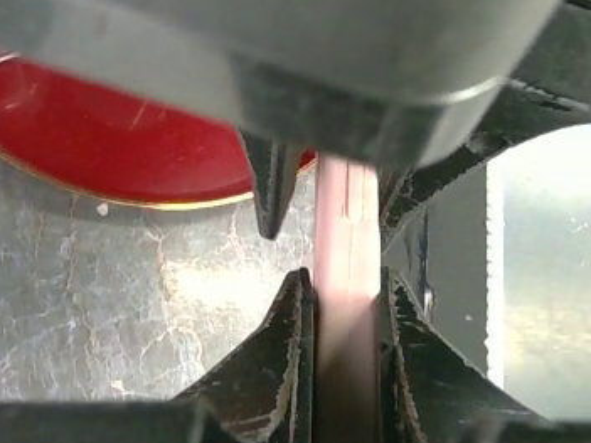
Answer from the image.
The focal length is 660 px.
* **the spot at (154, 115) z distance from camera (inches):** 16.1
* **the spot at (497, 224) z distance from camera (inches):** 19.1
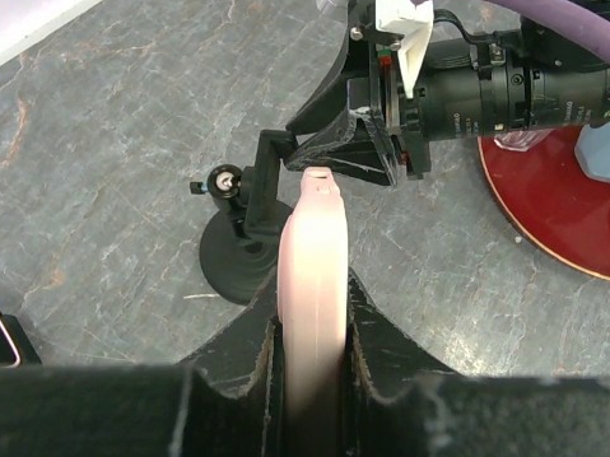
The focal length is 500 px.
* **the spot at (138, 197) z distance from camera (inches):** 21.1
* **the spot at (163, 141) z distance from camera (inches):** 21.9
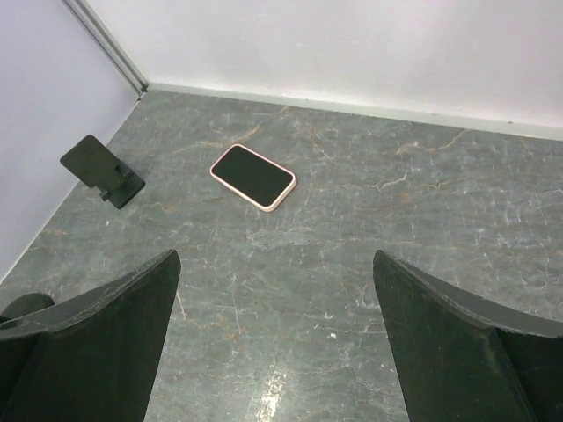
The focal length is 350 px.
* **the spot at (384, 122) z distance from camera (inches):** 21.8
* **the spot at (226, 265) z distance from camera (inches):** 20.0
